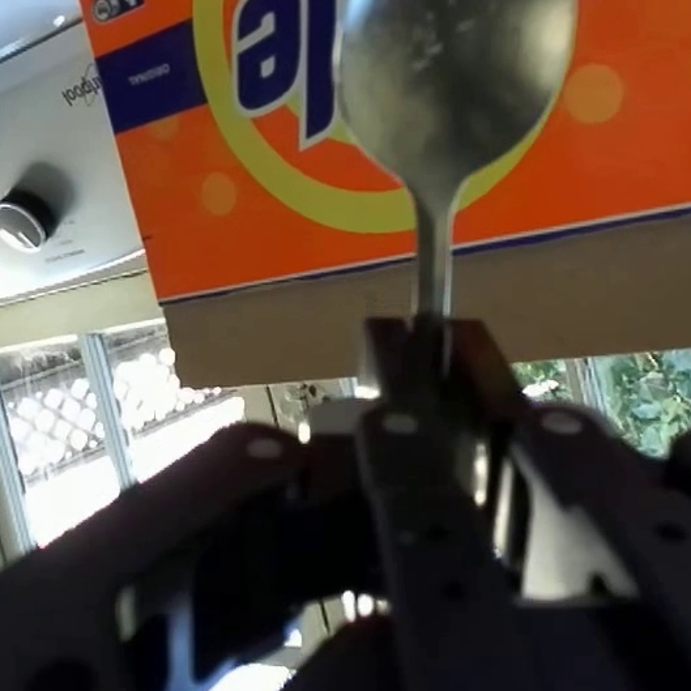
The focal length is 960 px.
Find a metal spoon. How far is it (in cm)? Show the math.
Location: (457, 35)
Endpoints: (338, 49), (555, 97)
Span in pixels = sqrt((555 - 338)**2 + (97 - 49)**2) = 222 px
Actual span ~ 3.4 cm
Depth = focal length * actual span / span in pixels = 960 * 3.4 / 222 = 14.7 cm
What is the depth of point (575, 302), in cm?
26.7
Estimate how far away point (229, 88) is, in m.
0.327
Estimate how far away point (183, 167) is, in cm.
34.5
